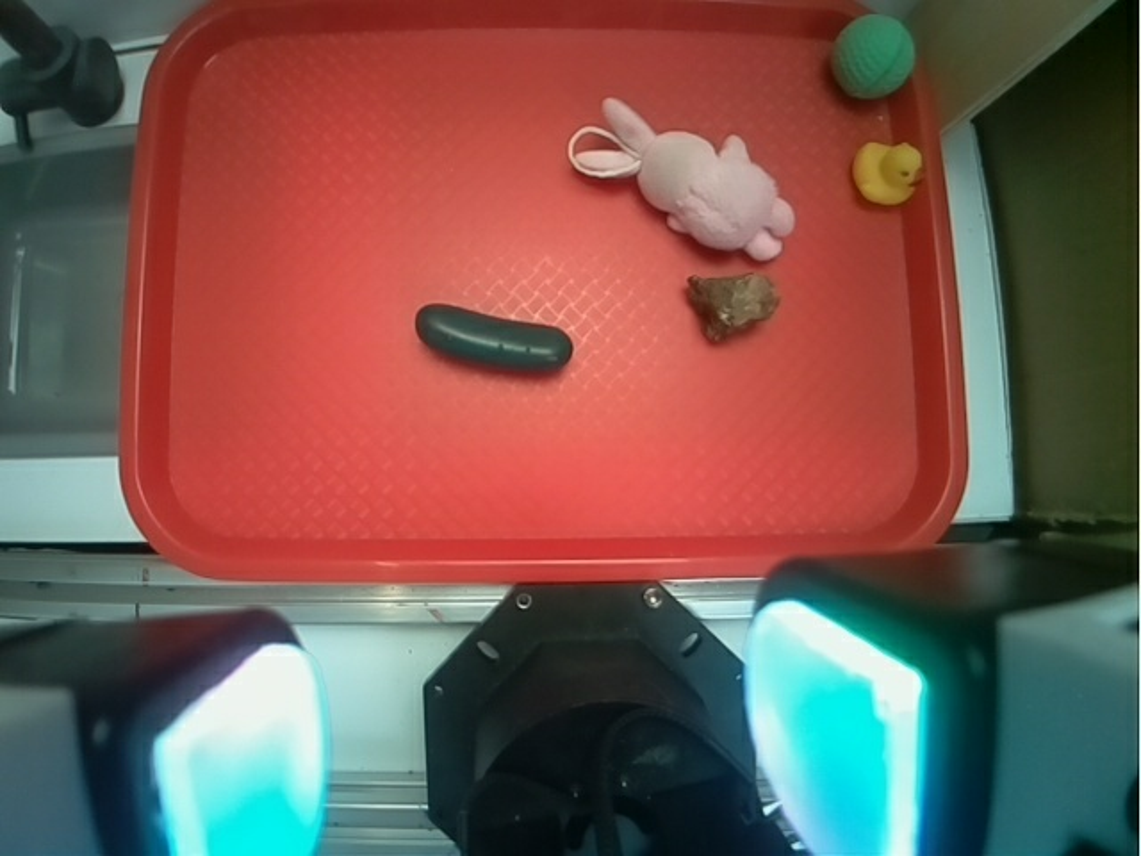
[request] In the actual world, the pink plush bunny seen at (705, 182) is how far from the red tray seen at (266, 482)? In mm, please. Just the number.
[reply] 253
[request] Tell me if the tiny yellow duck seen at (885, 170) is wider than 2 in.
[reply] no
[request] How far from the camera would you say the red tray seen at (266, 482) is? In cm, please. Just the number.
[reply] 28.5
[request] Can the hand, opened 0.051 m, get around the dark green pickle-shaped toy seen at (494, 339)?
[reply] yes
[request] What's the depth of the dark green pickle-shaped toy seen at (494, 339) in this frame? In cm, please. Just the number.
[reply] 27.1
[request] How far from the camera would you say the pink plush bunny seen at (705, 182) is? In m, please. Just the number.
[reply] 0.267
